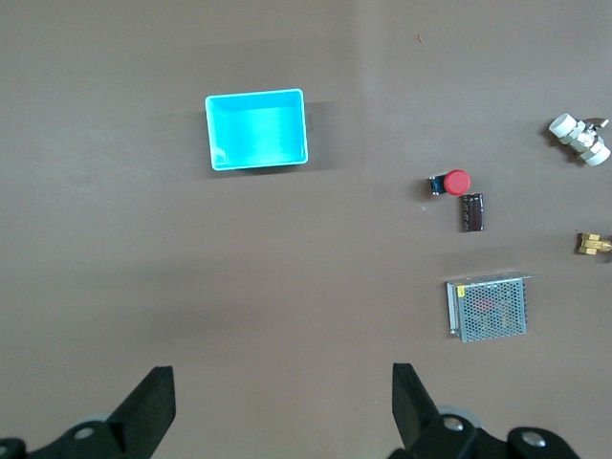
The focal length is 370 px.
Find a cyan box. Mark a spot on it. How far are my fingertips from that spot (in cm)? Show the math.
Where the fingertips would meet: at (285, 373), depth ≈ 16.4 cm
Cyan box: at (256, 128), depth ≈ 61.3 cm
Forward = object depth − fingertip depth = 61.3 − 16.4 = 44.9 cm
Right of the fingertips ≈ -7.6 cm
Down from the fingertips ≈ -23.6 cm
Total distance = √(forward² + right² + down²) = √(44.9² + (-7.6)² + (-23.6)²) = 51.3 cm
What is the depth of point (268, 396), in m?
0.671
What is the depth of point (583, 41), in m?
0.596
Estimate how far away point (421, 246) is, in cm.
63.7
